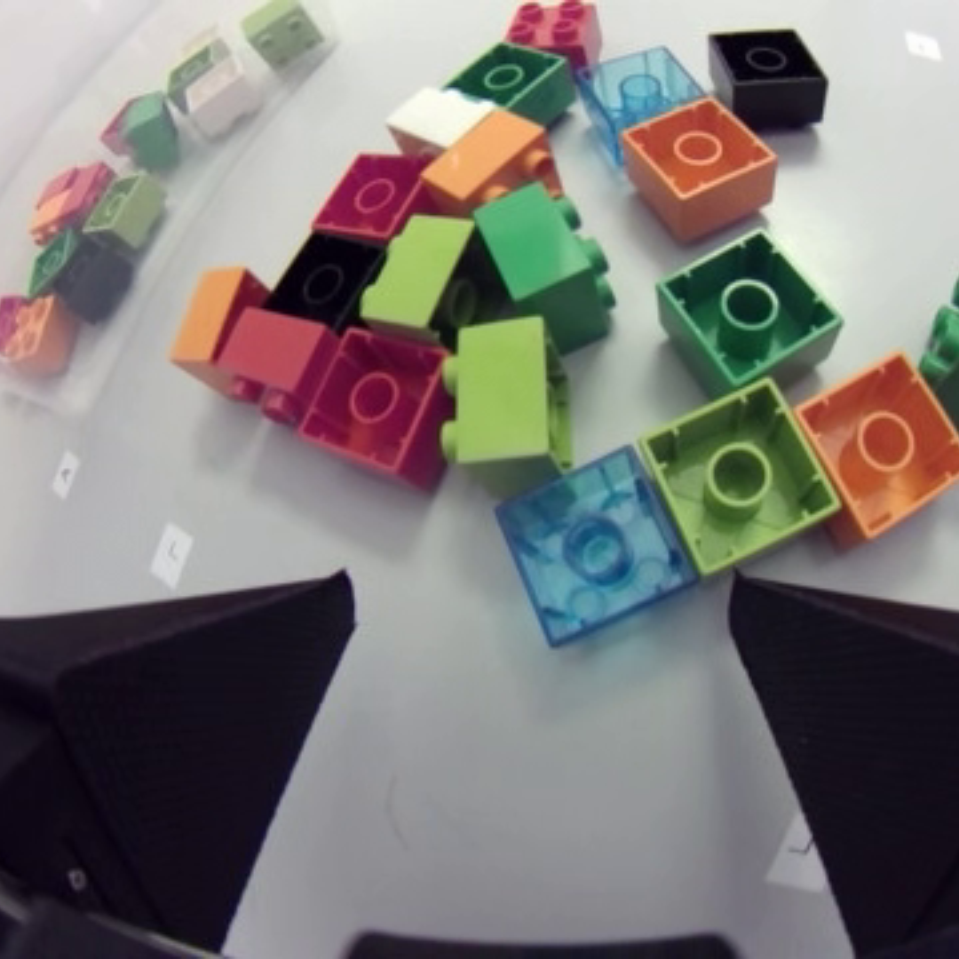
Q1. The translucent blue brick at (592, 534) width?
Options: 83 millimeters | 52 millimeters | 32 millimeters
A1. 32 millimeters

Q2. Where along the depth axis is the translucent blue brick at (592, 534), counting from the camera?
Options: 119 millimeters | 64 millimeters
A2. 119 millimeters

